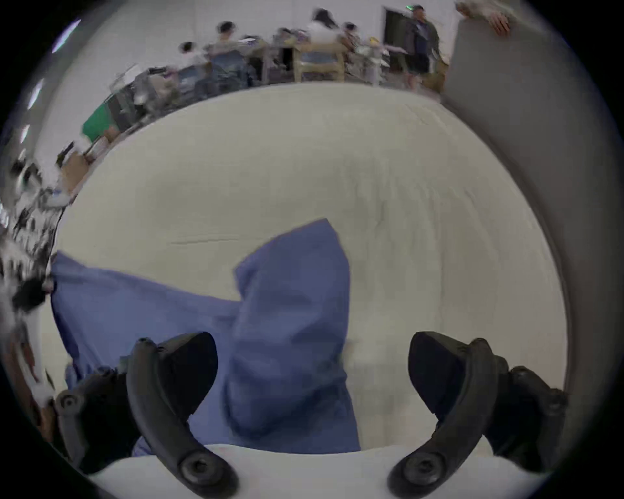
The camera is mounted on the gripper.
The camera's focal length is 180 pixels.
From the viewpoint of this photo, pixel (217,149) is 294 millimeters away.
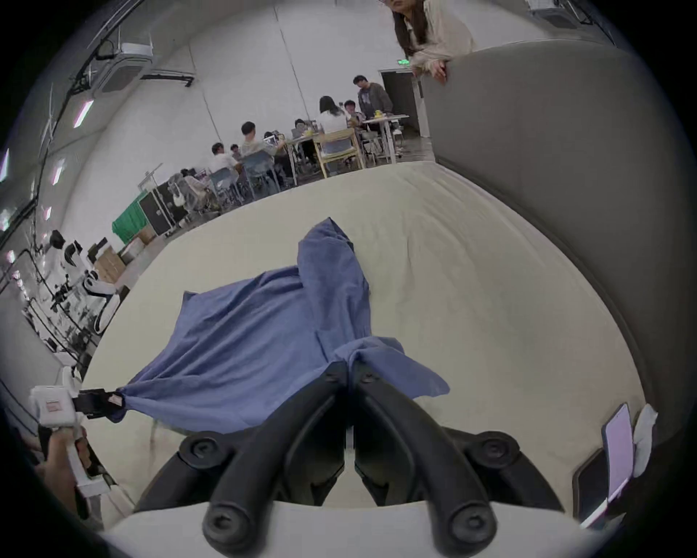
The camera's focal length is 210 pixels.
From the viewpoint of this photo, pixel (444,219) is 507 millimeters away.
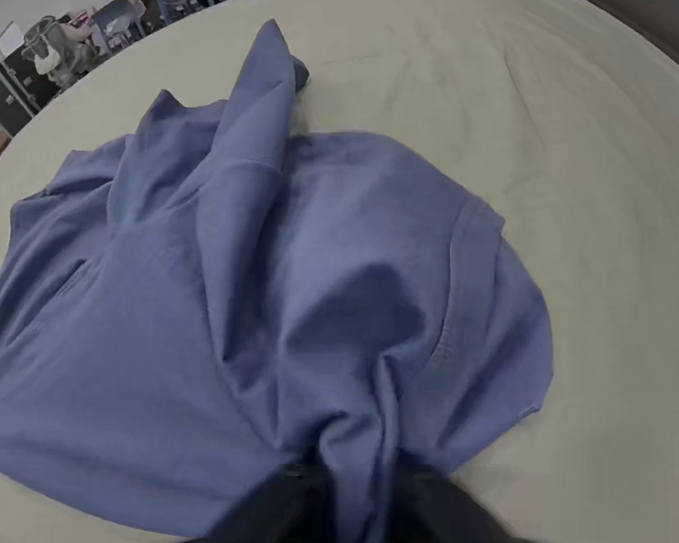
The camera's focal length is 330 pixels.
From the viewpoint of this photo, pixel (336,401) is 141 millimeters away.
